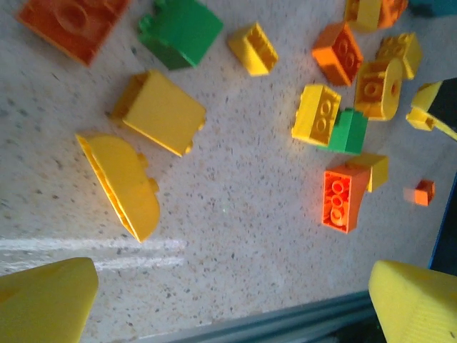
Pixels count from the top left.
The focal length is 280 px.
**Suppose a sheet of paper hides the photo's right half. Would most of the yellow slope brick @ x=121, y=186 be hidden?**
no

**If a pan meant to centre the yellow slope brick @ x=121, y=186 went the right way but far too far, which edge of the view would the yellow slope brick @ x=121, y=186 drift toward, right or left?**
right

